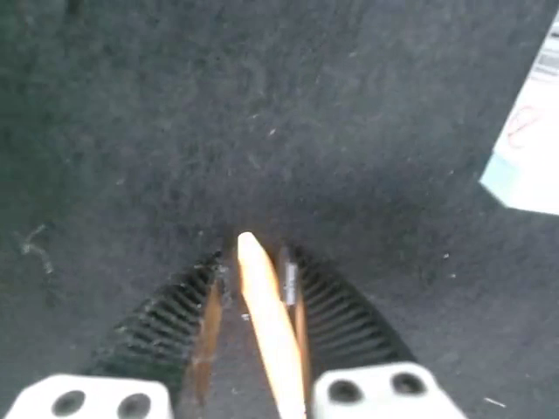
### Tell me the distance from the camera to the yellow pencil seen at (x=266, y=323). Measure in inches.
About 4.8 inches

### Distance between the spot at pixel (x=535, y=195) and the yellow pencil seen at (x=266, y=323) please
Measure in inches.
About 3.3 inches

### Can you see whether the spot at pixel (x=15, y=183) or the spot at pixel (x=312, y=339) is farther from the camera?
The spot at pixel (x=15, y=183)

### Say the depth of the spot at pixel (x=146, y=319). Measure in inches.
About 3.8 inches

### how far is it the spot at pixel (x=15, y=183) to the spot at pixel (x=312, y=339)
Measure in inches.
About 3.7 inches

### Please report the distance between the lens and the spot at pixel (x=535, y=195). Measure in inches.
About 4.2 inches

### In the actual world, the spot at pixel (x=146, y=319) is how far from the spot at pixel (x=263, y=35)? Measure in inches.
About 2.9 inches

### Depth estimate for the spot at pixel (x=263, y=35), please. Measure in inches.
About 3.7 inches

